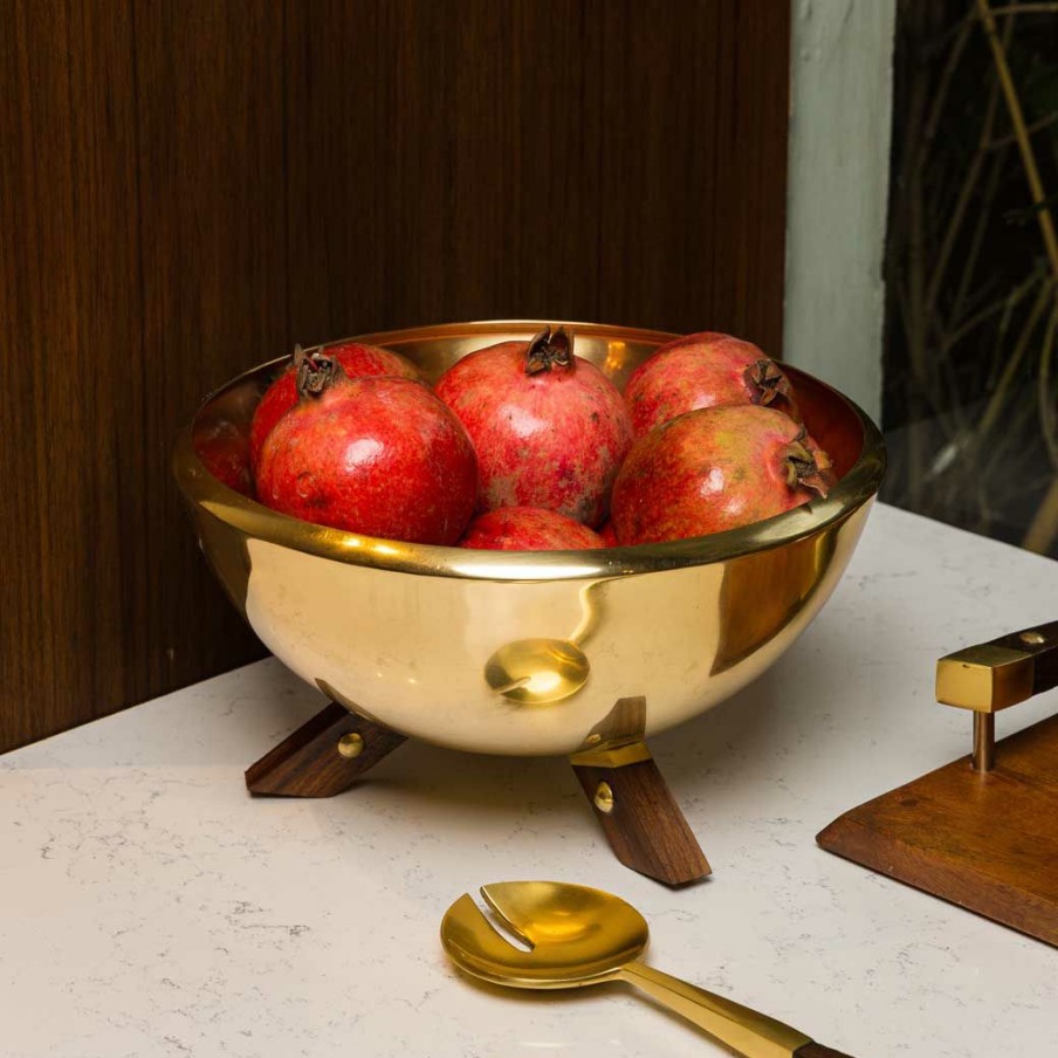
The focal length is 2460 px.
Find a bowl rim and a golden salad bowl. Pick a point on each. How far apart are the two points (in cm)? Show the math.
Bowl rim: at (523, 560), depth ≈ 90.3 cm
Golden salad bowl: at (524, 602), depth ≈ 90.8 cm
Offset in the image plane ≈ 1.6 cm
Depth offset = 90.8 - 90.3 = 0.5 cm
Distance = sqrt(offset in the image plane^2 + depth offset^2) = sqrt(1.6^2 + 0.5^2) = 1.7 cm
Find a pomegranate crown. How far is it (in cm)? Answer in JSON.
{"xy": [808, 466], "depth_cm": 98.5}
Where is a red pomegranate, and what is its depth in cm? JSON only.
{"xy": [716, 473], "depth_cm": 98.2}
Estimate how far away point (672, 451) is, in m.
1.00
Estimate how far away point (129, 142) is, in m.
1.08
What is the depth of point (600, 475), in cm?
104.5
